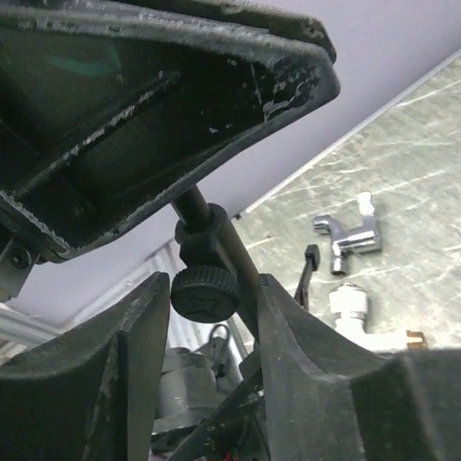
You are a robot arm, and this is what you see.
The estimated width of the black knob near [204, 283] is 2.1 centimetres.
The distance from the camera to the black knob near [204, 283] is 13.1 centimetres.
